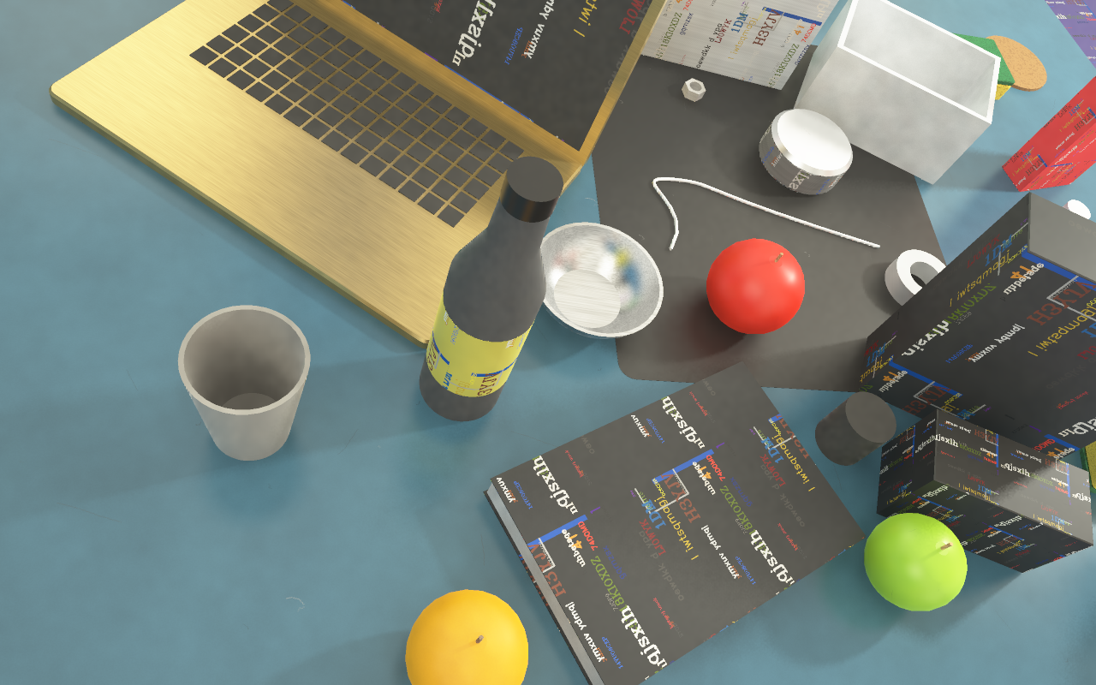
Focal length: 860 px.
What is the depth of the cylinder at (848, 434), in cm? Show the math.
True size ~ 6.1 cm
Edges: (824, 454), (886, 404)
Apparent size = sqrt((886 - 824)**2 + (454 - 404)**2) = 80 px
Depth = focal length * true size / apparent size = 860 * 6.1 / 80 = 65.6 cm
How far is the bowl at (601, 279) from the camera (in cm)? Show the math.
True size ~ 9.6 cm
Edges: (600, 224), (604, 338)
Apparent size = sqrt((604 - 600)**2 + (338 - 224)**2) = 114 px
Depth = focal length * true size / apparent size = 860 * 9.6 / 114 = 72.4 cm
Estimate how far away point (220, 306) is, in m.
0.617
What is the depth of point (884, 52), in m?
0.914
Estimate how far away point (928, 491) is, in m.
0.623
